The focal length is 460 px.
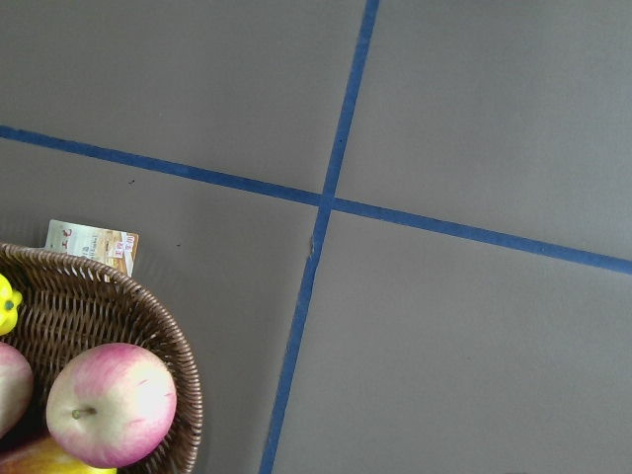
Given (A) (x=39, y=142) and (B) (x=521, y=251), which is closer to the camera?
(B) (x=521, y=251)

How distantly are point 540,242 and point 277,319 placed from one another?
0.703 feet

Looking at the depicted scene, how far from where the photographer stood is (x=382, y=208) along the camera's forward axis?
362mm

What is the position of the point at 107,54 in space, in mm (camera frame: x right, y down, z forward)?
(-173, -149, 376)

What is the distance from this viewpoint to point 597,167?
350 millimetres

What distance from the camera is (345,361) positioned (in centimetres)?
36.4

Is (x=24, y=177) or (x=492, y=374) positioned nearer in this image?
(x=492, y=374)

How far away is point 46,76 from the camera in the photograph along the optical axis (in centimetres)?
37.9

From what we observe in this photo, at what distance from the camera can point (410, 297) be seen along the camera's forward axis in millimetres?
360

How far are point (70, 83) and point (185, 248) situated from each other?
0.17 meters

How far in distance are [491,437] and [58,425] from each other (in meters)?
0.31

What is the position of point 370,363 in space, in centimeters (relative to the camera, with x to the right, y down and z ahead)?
(4.3, 10.2, 36.3)

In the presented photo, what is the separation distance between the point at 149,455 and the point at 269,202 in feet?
0.72

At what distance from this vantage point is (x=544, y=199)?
35.3 centimetres

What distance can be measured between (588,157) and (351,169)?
0.18 m

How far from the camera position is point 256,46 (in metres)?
0.37

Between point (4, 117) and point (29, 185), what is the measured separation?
0.202ft

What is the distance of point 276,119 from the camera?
14.44 inches

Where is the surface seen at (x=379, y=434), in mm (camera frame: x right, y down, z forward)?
(50, 158, 363)

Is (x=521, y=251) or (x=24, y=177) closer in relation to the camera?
(x=521, y=251)

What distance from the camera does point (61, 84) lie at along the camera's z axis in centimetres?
37.9
